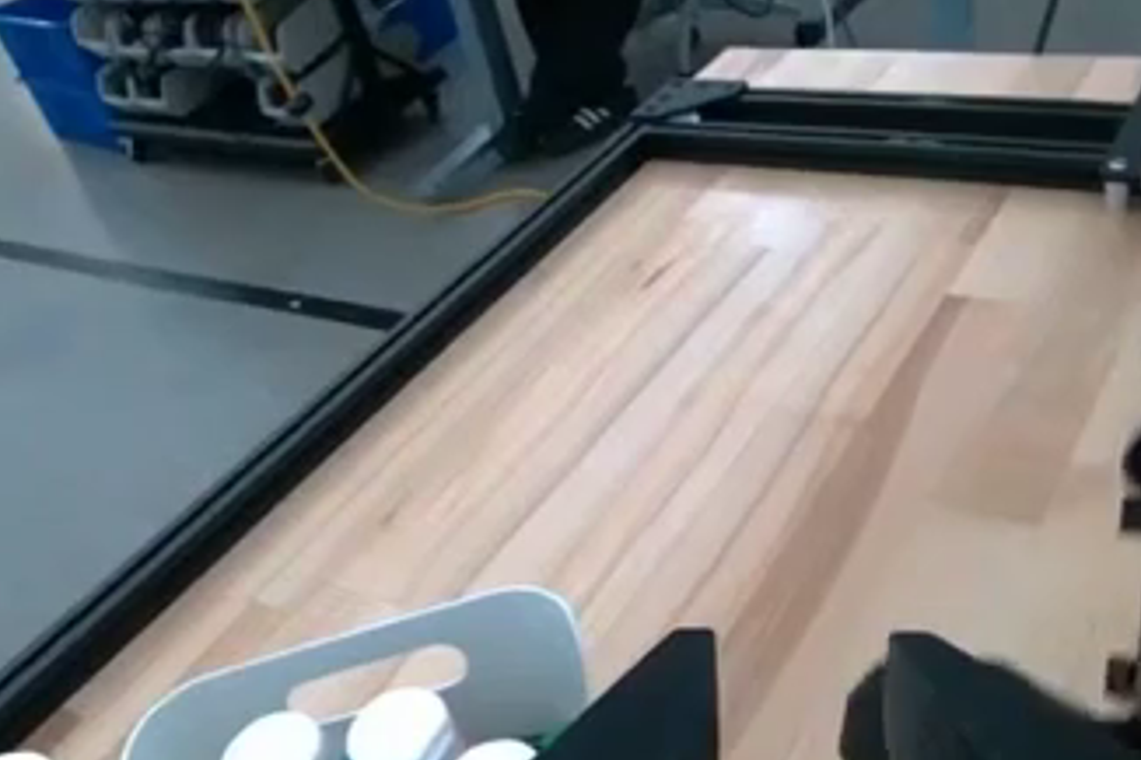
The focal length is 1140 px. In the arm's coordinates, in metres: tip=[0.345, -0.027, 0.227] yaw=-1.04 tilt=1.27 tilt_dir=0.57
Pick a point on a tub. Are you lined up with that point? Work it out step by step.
Tub: at (362, 656)
Going straight down, the gripper lands: below the picture
Error right in the picture ≈ -0.138 m
Error up in the picture ≈ 0.174 m
Picture right, in the arm's axes = (cos(yaw), sin(yaw)) = (cos(-1.04), sin(-1.04)) = (0.506, -0.862)
Picture up, in the arm's axes = (-sin(yaw), cos(yaw)) = (0.862, 0.506)
Move = error right × picture right + error up × picture up = -0.138 × (0.506, -0.862) + 0.174 × (0.862, 0.506) = (0.080, 0.207) m
New position = tip + move = (0.345, -0.027) + (0.080, 0.207) = (0.425, 0.180) m
Distance to move = √(0.080² + 0.207²) = 0.222 m
Lined up (within 0.02 m)? 0.222 ≥ 0.02, so no
